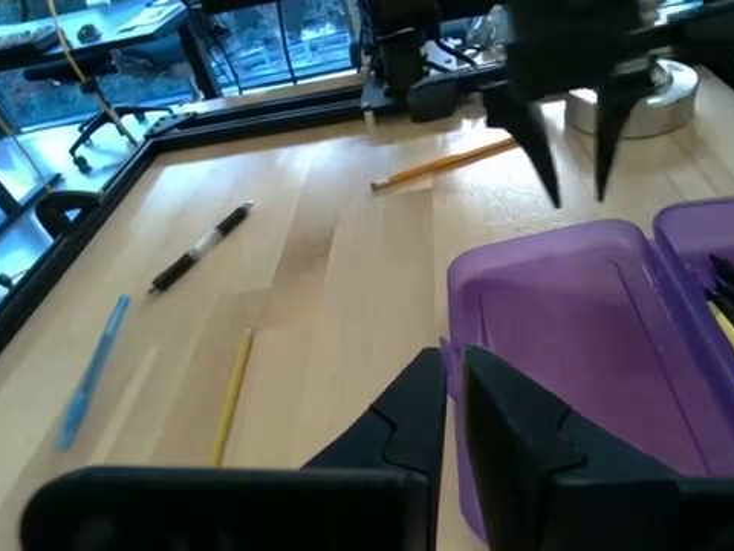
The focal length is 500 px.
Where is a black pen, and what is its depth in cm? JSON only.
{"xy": [168, 276], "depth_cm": 45.3}
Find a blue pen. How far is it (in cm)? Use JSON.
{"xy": [77, 407], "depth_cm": 35.9}
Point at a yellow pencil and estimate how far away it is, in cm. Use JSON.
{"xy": [234, 387], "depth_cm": 34.5}
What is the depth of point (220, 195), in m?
0.565
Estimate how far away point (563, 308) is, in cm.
34.1
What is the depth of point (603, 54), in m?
0.232
